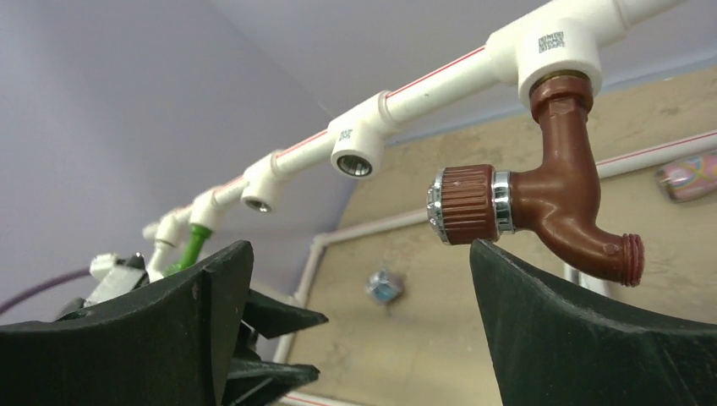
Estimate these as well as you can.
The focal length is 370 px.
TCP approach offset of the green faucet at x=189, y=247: 0.170 m.
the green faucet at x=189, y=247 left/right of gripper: Left.
